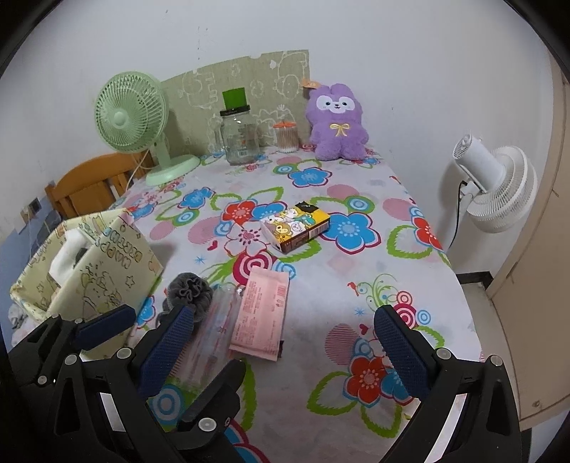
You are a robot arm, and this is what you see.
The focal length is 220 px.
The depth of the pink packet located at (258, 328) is 17.3 centimetres.
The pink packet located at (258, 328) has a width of 3.9 centimetres.
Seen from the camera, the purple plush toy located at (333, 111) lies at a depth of 42.1 centimetres.
